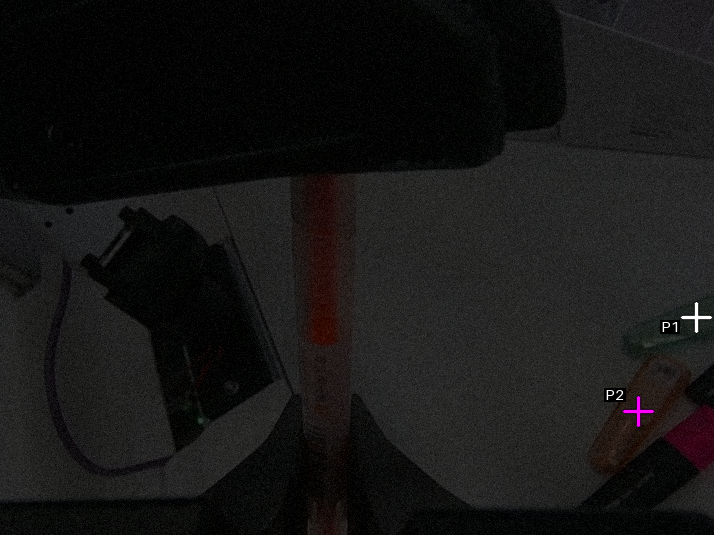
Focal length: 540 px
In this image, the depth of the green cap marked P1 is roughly 34.5 centimeters.
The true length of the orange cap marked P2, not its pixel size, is 8.5 centimeters.
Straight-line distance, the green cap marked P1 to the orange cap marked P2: 7.4 centimeters.
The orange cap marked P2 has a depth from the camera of 33.4 centimeters.
